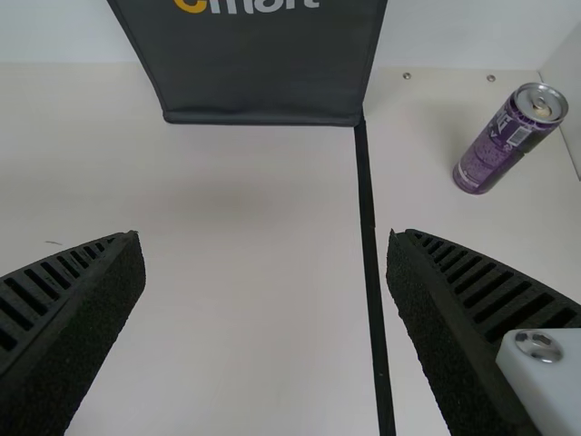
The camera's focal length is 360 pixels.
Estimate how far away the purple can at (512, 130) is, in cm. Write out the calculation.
Real size: about 15.6 cm
Edge pixels: (455, 182), (557, 90)
Size in pixels = sqrt((557 - 455)^2 + (182 - 90)^2) = 137 px
Distance = focal length * real size / size in pixels = 360 * 15.6 / 137 = 41.0 cm
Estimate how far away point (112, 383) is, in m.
0.39
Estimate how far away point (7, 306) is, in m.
0.08
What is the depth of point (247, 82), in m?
0.47
